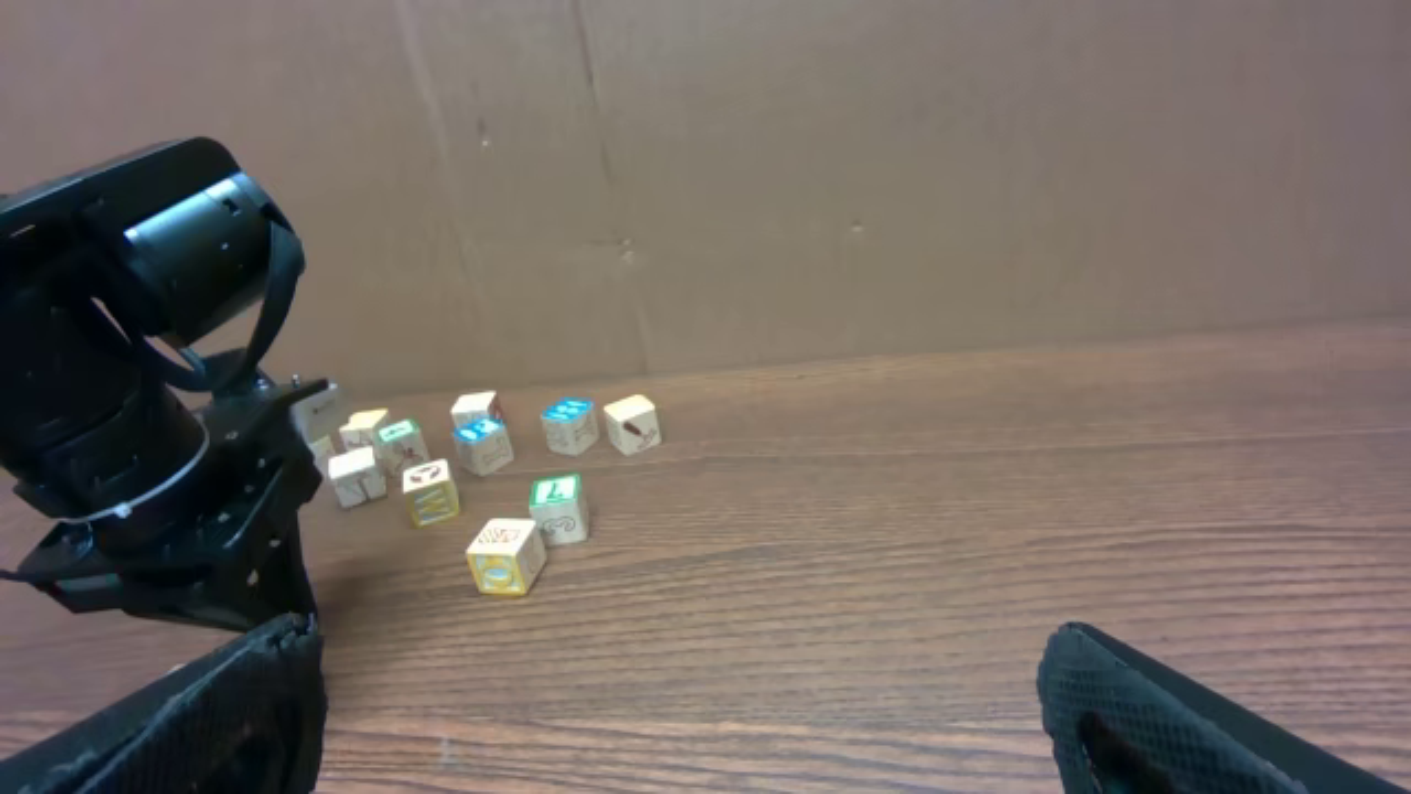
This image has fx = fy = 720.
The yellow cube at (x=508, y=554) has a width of 4 centimeters.
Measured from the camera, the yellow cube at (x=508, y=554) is 39 centimeters away.
